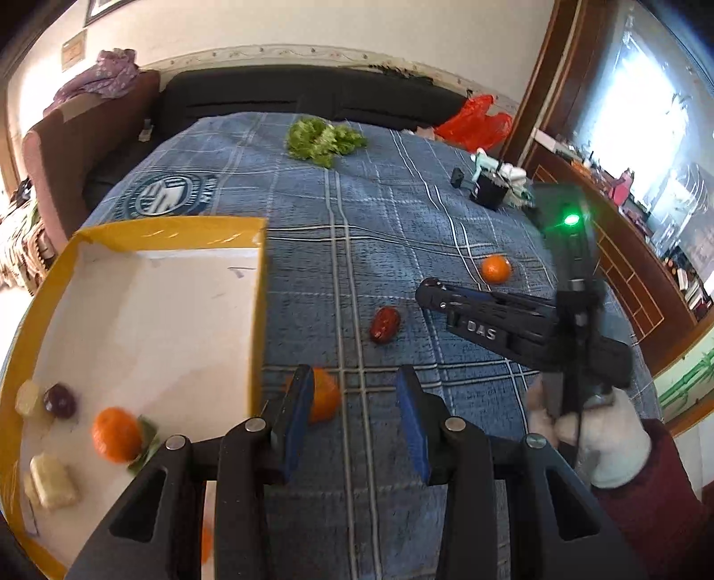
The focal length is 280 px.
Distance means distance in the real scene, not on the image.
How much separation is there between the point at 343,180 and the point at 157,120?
1461mm

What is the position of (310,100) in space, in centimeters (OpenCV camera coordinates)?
(-22.7, -99.5, 109.0)

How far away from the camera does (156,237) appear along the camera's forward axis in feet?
0.67

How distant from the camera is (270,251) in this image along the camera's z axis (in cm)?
25.0

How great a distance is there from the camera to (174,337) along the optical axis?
173 mm

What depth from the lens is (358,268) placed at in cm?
25.9

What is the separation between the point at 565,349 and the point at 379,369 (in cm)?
12.8

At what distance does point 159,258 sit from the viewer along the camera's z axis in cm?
21.4

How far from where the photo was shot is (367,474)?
14.7 cm

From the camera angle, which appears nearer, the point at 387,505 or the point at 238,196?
the point at 387,505

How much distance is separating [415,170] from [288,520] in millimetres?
507

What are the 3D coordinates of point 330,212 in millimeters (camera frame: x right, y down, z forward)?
(-28, -97, 293)

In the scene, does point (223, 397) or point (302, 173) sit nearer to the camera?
point (223, 397)

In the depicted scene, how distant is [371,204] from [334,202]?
0.05 meters

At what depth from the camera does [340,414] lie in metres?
0.17

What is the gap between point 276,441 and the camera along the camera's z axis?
7.0cm

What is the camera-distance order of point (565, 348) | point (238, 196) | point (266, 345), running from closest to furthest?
1. point (565, 348)
2. point (266, 345)
3. point (238, 196)

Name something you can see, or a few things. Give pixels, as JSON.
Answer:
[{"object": "dark fruit", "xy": [59, 400]}]
